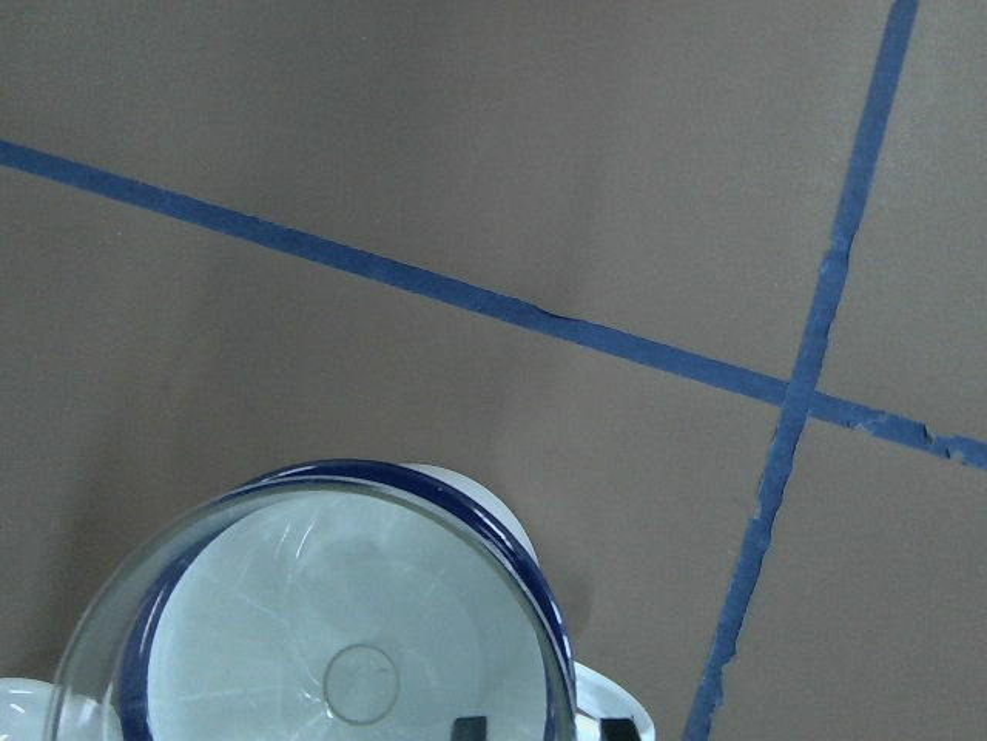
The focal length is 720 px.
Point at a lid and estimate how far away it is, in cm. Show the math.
Position in the image: (344, 601)
Edge pixels: (97, 601), (554, 601)
Span in pixels = 554 - 97 = 457 px
Physical span ≈ 12.1 cm
Depth = focal length * physical span / span in pixels = 720 * 12.1 / 457 = 19.1 cm
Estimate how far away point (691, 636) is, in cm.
26.4
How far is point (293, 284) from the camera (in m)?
0.28
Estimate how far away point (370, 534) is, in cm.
20.3
